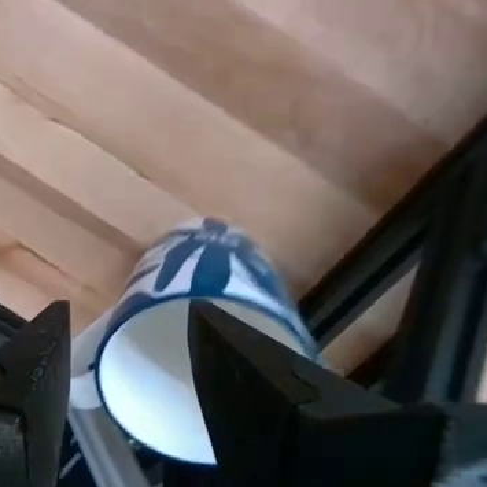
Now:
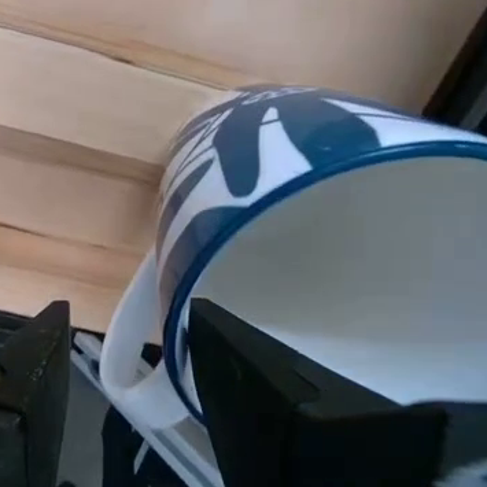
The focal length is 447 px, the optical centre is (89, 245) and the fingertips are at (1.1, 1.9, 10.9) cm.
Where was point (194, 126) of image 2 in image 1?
[168, 236]
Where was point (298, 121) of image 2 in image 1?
[204, 264]
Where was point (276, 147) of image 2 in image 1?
[184, 273]
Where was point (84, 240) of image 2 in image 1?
[81, 281]
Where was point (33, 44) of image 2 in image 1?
[91, 147]
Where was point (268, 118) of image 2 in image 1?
[195, 254]
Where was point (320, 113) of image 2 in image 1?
[218, 264]
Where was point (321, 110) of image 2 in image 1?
[220, 262]
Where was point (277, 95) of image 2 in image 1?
[213, 239]
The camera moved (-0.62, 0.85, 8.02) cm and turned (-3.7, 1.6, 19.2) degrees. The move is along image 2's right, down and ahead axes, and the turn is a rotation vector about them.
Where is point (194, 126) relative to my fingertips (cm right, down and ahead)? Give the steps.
Same point in image 1: (168, 236)
Lens distortion: small
Corrected for the turn = (168, 236) rotated by (3.7, -1.6, -19.2) degrees = (144, 184)
Disparity in y = 184 - 126 = 58 px
Pixels from centre = 184 - 245 = -61 px
Depth = (focal length · move down - pixels from centre · move ahead) / disparity = (447 · 0.85 - (-61) · 8.02) / 58 = (379.95 - (-489.22)) / 58 = 869.17 / 58 = 15.0 cm
Right of the camera = (x - centre x) · depth / focal length = (194 - 89) · 15.0 / 447 = 3.5 cm
Down from the camera = (y - centre y) · depth / focal length = (126 - 245) · 15.0 / 447 = -4.0 cm
Offset = (right, down, depth) - fingertips = (3.5, -4.0, 15.0) - (1.1, 1.9, 10.9) = (2.4, -5.9, 4.1) cm
Between the fingers? no
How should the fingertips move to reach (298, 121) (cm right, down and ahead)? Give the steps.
Same point in image 1: (204, 264)
Lens distortion: small
Corrected for the turn = (204, 264) rotated by (3.7, -1.6, -19.2) degrees = (186, 199)
Disparity in x = 186 - 298 = -112 px
Pixels from centre = 186 - 89 = 97 px
Depth = (focal length · move right - pixels from centre · move ahead) / disparity = (447 · (-0.62) - 97 · 8.02) / (-112) = (-277.14 - 777.94) / (-112) = -1055.08 / (-112) = 9.4 cm
Right of the camera = (x - centre x) · depth / focal length = (298 - 89) · 9.4 / 447 = 4.4 cm
Down from the camera = (y - centre y) · depth / focal length = (121 - 245) · 9.4 / 447 = -2.6 cm
Offset = (right, down, depth) - fingertips = (4.4, -2.6, 9.4) - (1.1, 1.9, 10.9) = (3.3, -4.5, -1.5) cm
Between the fingers? no
